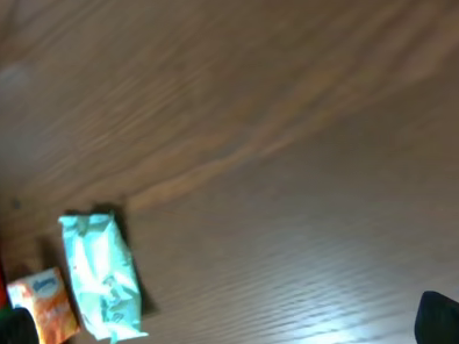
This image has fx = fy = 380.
Question: Depth of the pale green packet from the viewer? Use a full sentence.
Answer: The pale green packet is at a depth of 349 mm.

